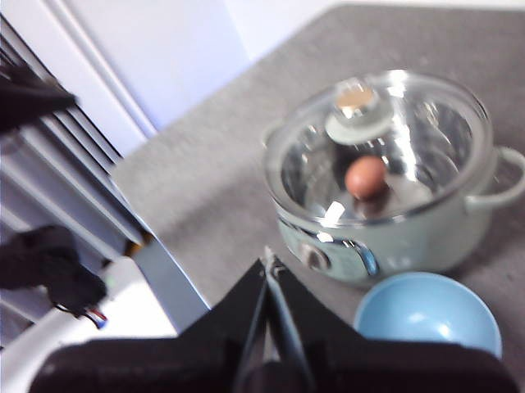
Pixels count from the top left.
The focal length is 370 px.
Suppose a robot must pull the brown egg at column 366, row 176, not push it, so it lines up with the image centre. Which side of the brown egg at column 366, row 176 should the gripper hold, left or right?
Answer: left
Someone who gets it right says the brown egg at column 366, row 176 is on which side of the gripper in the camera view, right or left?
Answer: right
